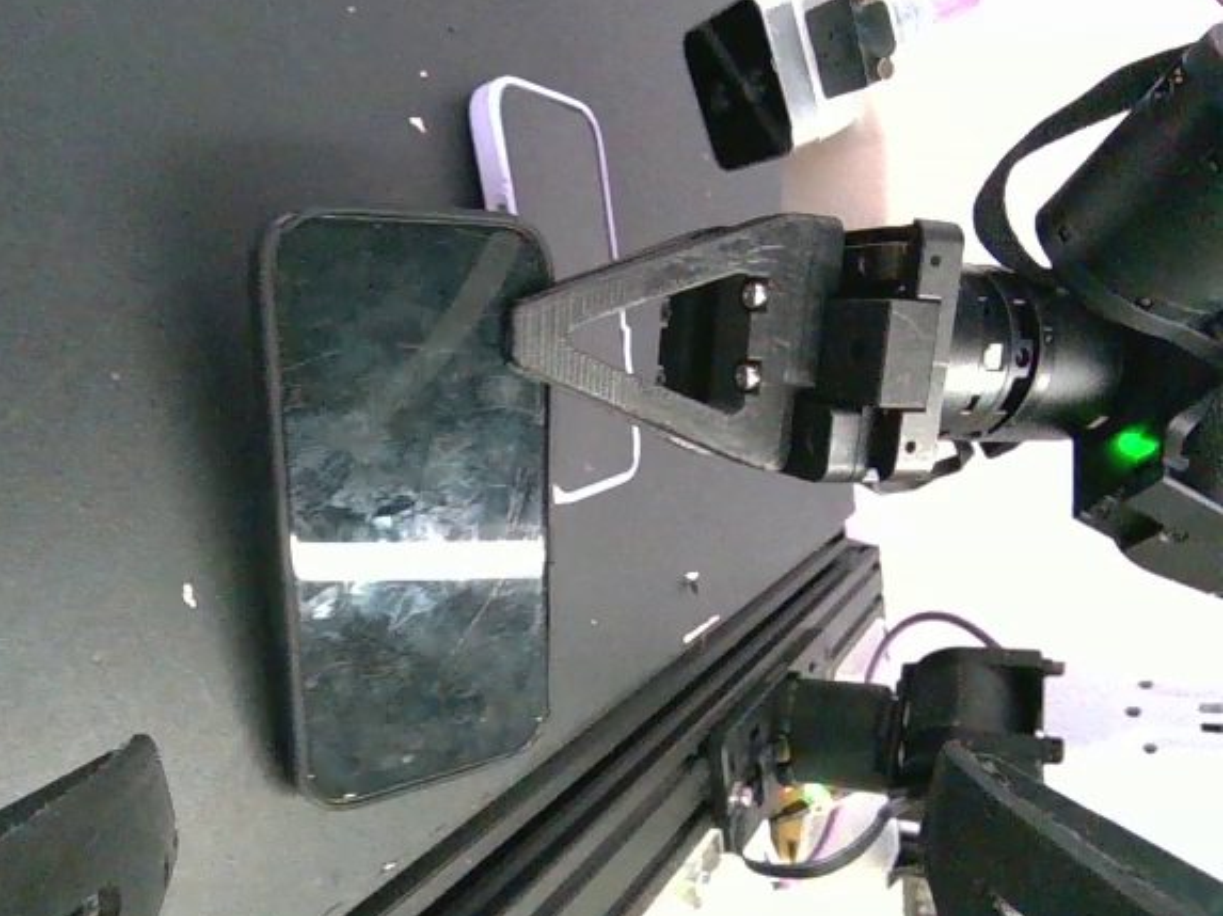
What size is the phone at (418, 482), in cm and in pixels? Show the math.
Physical span: about 14.7 cm
Endpoints: (400, 217), (439, 775)
Apparent span = sqrt((439 - 400)^2 + (775 - 217)^2) = 559 px
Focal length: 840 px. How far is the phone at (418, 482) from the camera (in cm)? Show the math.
Depth = focal length * physical span / apparent span = 840 * 14.7 / 559 = 22.1 cm
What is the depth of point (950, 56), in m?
0.666
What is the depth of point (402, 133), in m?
0.261
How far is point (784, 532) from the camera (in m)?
0.555
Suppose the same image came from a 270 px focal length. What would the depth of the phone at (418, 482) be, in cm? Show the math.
Depth = focal length * physical span / apparent span = 270 * 14.7 / 559 = 7.1 cm
